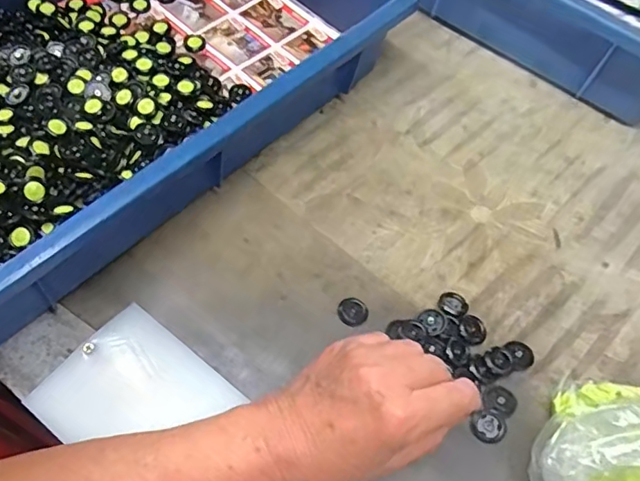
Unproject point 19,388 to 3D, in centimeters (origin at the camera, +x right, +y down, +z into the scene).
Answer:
(-19.0, 9.3, 31.0)

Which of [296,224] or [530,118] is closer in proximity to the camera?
[296,224]

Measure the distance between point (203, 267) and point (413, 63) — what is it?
0.912ft

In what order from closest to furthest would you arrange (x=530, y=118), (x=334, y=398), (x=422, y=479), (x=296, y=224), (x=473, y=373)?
(x=334, y=398) → (x=422, y=479) → (x=473, y=373) → (x=296, y=224) → (x=530, y=118)

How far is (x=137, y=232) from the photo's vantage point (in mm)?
361

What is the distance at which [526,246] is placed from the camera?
432 mm

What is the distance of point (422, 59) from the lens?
0.520 meters

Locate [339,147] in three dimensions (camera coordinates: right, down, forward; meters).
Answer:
(0.012, -0.074, 0.458)

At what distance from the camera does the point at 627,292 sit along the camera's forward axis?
16.63 inches

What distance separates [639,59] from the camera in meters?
0.468

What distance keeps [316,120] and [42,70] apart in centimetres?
22.4

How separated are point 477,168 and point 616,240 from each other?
11.2cm

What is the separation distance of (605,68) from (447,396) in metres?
0.328

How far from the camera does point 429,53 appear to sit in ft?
1.720

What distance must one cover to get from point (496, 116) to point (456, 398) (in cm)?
29.5

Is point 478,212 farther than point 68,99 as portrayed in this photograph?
Yes

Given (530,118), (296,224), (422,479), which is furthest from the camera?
(530,118)

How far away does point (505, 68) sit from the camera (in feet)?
1.726

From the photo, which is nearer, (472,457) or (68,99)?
(472,457)

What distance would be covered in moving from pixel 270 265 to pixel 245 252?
2.0 centimetres

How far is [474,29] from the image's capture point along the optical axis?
1.747 ft

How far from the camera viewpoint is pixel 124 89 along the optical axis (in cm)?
41.6

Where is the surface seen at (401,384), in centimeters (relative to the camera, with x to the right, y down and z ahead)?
(3.8, 7.2, 27.4)
